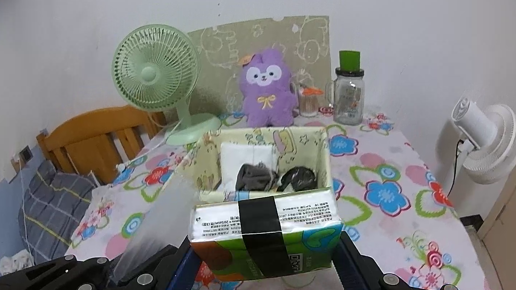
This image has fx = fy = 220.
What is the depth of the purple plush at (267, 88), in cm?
57.3
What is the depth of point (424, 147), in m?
0.689
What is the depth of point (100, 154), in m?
0.796
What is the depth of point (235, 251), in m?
0.102
